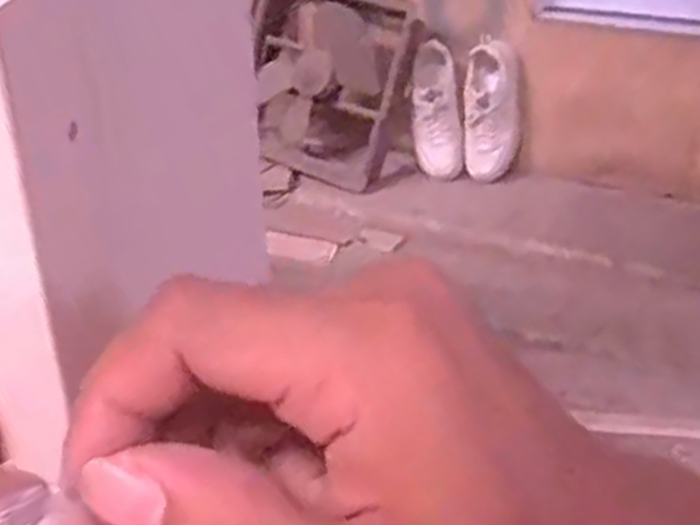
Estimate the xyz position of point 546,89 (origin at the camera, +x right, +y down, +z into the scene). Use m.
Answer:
(0.404, -0.354, 1.876)

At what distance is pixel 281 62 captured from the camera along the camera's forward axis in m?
2.024

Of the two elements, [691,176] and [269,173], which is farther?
[269,173]

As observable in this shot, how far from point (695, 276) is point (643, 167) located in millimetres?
305

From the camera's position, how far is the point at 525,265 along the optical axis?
61.13 inches

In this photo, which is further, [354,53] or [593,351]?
[354,53]

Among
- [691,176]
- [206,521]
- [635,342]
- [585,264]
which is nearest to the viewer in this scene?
[206,521]

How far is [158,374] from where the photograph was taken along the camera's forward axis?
0.174 metres

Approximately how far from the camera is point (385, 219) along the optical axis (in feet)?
5.903

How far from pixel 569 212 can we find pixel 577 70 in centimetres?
31.8

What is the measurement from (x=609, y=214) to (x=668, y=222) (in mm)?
103

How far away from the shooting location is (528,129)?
1950mm

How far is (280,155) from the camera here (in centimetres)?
191.5

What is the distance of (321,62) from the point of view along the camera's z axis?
1973mm

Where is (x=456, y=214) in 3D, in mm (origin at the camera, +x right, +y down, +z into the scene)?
(207, -93, 1764)

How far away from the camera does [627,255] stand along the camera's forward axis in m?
1.626

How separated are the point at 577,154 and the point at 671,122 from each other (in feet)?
0.801

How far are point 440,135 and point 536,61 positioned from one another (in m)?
0.241

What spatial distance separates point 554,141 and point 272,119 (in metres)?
0.595

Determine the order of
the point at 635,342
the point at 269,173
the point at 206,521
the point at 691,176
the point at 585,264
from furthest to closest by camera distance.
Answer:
the point at 269,173 > the point at 691,176 > the point at 585,264 > the point at 635,342 > the point at 206,521

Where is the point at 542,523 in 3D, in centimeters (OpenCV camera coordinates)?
(3.8, 5.2, 17.9)

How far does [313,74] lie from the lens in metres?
2.024

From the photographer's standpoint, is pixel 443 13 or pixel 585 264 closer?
pixel 585 264
